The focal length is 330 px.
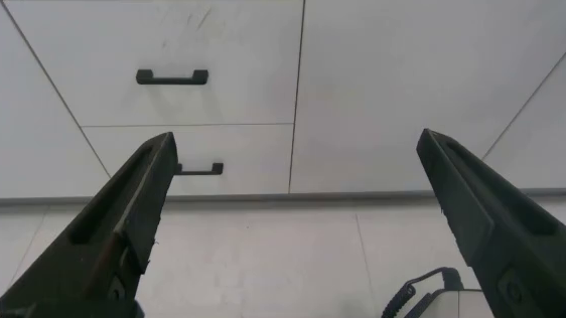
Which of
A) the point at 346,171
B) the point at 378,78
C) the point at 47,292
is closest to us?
the point at 47,292

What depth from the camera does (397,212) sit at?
83.8 cm

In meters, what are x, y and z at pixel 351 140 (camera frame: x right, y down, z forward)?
(0.126, -0.035, 0.609)

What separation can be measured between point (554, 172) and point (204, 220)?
2.672 feet

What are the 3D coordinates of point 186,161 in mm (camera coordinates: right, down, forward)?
(-188, 5, 626)

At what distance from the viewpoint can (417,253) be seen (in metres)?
0.78

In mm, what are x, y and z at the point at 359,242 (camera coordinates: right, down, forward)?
(180, 198, 786)

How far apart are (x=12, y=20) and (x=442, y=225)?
3.015ft

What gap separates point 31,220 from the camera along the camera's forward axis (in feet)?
2.52

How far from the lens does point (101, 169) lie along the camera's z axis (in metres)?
0.63

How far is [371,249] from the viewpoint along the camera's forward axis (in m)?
0.78

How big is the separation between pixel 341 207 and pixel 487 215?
2.512ft

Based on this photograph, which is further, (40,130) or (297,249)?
(297,249)

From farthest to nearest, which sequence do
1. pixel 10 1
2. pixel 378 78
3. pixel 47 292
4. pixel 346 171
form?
pixel 346 171 > pixel 378 78 > pixel 10 1 > pixel 47 292

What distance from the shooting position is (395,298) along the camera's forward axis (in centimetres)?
62.4

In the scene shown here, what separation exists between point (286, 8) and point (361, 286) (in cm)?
59.0

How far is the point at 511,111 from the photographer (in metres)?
0.58

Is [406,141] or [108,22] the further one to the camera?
[406,141]

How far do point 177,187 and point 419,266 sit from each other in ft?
1.88

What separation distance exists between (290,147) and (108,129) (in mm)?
320

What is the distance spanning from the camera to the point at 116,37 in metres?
0.42

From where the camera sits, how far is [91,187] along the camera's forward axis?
67.0 cm
